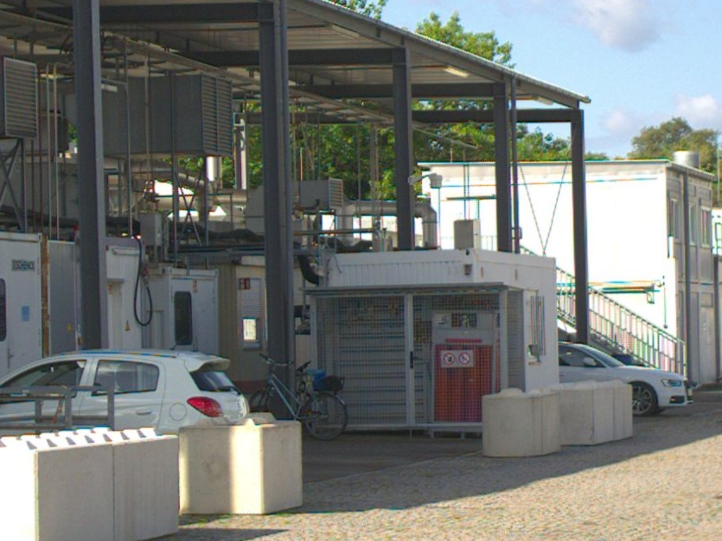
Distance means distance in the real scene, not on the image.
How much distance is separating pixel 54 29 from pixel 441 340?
25.1 ft

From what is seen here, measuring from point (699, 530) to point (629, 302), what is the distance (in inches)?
1945

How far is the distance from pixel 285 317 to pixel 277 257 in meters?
1.28

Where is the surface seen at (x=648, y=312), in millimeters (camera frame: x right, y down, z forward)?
(7242, 1050, 74732)

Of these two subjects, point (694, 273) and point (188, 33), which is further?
point (694, 273)

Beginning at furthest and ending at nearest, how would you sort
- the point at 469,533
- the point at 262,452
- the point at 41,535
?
the point at 262,452 → the point at 469,533 → the point at 41,535

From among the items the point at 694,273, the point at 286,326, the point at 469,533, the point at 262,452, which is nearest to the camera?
the point at 469,533

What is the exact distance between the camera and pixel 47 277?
4019 centimetres

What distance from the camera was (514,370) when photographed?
4458cm

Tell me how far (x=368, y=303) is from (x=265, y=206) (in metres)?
10.2

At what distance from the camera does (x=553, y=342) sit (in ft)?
149

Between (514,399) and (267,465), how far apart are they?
12646 mm

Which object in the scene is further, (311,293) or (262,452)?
(311,293)

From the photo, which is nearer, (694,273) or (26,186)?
(26,186)

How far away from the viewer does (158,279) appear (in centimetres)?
4447

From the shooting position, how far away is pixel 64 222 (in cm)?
4286

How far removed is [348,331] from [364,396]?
1633 mm

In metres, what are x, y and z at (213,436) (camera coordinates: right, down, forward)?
(-1.34, 1.50, 26.86)

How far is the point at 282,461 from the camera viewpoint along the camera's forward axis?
2675 centimetres

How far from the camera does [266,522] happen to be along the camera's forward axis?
1010 inches

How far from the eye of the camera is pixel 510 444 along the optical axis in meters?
39.2

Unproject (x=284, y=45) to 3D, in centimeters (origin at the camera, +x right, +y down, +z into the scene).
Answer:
(-144, -417, 5523)

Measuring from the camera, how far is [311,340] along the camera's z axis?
44.9 meters
